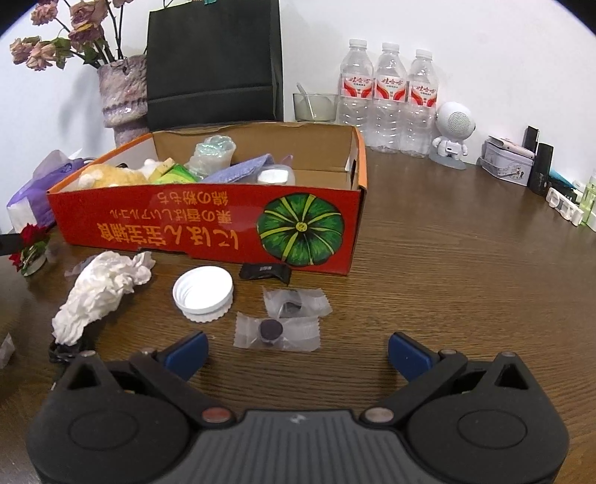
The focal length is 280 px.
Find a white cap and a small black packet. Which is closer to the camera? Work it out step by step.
White cap: pixel (203, 292), depth ~ 16.8 cm
Small black packet: pixel (264, 272), depth ~ 19.7 cm
Compare the depths: 16.8 < 19.7
Closer: white cap
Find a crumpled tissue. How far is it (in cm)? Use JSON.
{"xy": [101, 291], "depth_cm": 14.6}
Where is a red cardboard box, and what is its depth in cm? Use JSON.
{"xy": [209, 227], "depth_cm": 19.2}
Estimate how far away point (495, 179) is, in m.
0.427
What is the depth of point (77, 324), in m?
0.135
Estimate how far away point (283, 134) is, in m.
0.345
